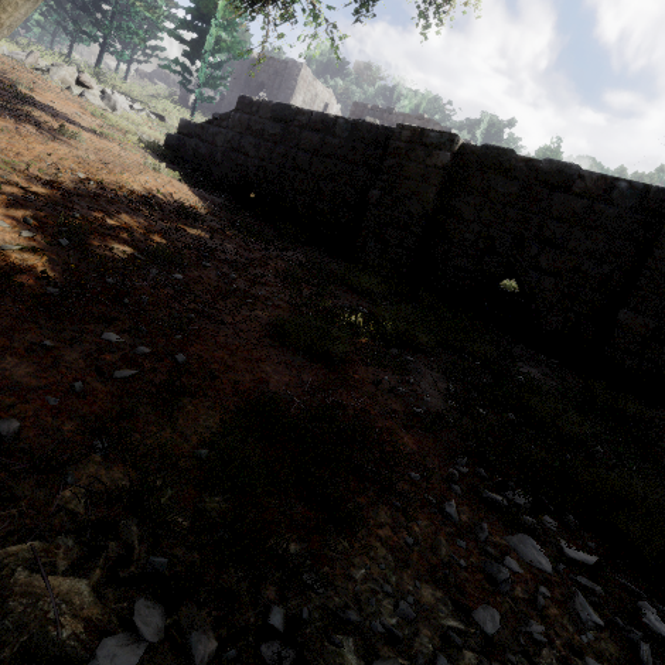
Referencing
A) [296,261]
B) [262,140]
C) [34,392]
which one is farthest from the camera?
[262,140]

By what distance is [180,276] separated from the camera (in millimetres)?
4900

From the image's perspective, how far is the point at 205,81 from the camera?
2365cm

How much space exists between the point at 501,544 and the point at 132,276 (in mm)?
3864

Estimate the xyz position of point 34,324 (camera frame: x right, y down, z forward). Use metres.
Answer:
(-1.99, -0.06, 3.05)

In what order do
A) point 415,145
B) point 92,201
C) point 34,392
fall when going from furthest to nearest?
point 415,145 → point 92,201 → point 34,392

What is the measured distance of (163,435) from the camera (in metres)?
2.63

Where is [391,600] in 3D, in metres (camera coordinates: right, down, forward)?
(0.28, 1.26, 2.19)

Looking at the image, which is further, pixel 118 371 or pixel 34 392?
pixel 118 371

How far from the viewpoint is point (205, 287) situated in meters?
4.95

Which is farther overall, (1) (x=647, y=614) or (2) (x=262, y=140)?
(2) (x=262, y=140)

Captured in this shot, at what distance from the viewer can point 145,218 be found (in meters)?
6.18

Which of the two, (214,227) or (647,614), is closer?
(647,614)

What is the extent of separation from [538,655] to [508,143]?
7441 cm

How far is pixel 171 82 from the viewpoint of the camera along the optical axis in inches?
2526

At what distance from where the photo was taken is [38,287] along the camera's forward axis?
347 centimetres

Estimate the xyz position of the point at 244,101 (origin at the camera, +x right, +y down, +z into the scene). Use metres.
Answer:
(-2.23, -5.82, 11.14)

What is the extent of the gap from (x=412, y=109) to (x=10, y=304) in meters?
72.2

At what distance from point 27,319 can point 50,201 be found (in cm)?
256

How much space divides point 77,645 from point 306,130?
10472 mm

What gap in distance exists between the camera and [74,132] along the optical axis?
7881 millimetres

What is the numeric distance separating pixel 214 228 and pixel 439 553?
21.0ft

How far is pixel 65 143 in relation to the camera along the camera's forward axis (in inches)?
294
